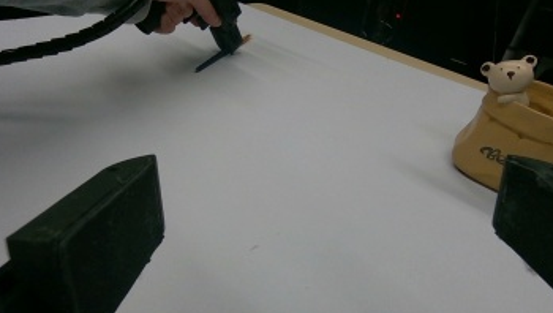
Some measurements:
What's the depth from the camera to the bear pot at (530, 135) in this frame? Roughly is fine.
9 inches
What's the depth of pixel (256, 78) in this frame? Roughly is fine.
16 inches
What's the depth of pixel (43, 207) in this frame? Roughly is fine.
9 inches
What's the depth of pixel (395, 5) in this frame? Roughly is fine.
80 inches
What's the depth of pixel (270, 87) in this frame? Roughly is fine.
16 inches
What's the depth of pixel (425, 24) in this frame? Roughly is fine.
78 inches
